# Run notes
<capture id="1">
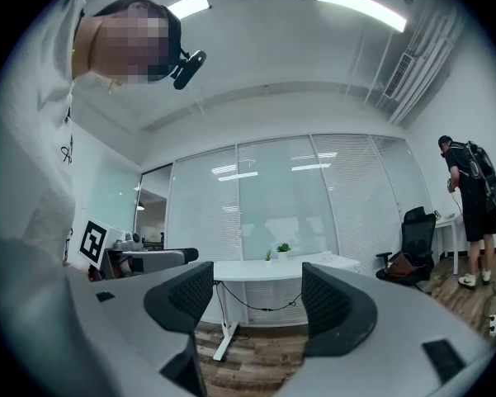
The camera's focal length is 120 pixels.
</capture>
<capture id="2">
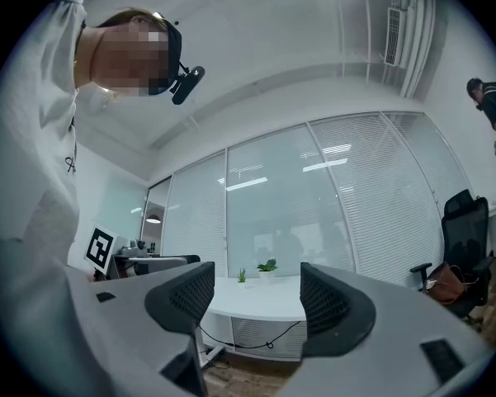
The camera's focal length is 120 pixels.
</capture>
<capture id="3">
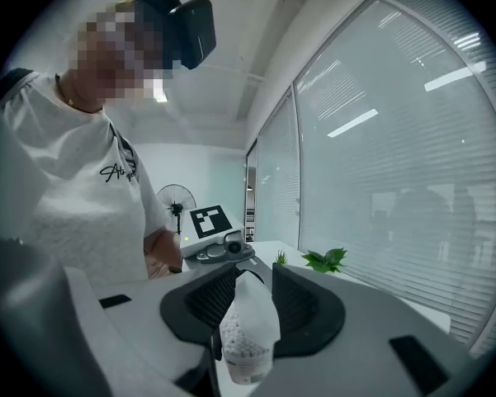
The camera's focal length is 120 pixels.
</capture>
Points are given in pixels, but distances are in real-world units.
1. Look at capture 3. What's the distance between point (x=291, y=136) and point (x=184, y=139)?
I'd say 258 centimetres.
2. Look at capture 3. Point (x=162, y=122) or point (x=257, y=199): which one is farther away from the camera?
Point (x=162, y=122), by depth.
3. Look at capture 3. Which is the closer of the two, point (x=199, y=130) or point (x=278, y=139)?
Point (x=278, y=139).
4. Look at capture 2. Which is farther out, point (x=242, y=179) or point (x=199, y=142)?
My answer is point (x=199, y=142).
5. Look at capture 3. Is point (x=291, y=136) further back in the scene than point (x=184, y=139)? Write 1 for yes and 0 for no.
0
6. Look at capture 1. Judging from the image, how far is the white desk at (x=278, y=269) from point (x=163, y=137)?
Close to 298 centimetres.
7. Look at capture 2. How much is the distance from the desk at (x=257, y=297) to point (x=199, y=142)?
That's roughly 219 centimetres.
